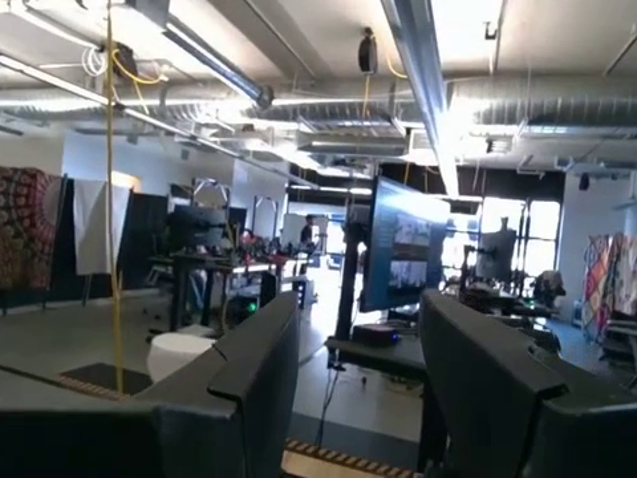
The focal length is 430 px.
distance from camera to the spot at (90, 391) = 10.1 feet
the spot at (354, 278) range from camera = 4.8 feet
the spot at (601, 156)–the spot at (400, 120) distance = 7.8 feet
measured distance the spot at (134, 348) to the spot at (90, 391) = 3.3 feet
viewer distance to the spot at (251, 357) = 0.2 feet
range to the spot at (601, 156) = 15.6 feet
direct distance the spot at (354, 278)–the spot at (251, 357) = 4.6 feet
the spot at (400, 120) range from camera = 14.6 feet
